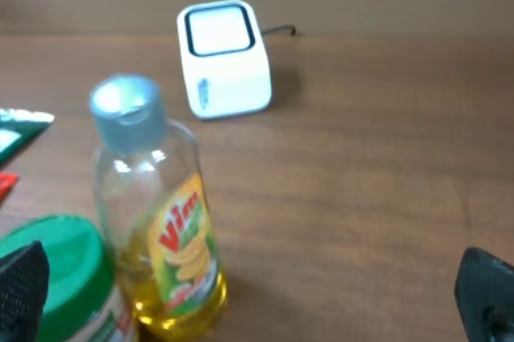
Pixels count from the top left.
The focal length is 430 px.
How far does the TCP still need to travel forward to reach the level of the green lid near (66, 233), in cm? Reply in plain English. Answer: Counting only the direction the gripper points, the green lid near (66, 233) is ahead of the jaw tips by 10.9 cm.
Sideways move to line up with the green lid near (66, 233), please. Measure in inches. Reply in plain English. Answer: The left-right offset of the green lid near (66, 233) with respect to the end effector is 4.0 in left.
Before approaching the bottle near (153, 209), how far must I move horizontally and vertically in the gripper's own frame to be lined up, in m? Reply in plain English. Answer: To center the bottle near (153, 209) on the tool axis, the gripper moves 0.048 m left and 0.056 m down.
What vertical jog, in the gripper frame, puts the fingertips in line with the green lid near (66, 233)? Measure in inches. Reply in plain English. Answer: In the end effector's frame, the vertical correction needed to align with the green lid near (66, 233) is 3.3 in down.
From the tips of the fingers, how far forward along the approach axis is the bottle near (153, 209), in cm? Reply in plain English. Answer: The remaining forward travel before the fingers are even with the bottle near (153, 209) is 9.4 cm.
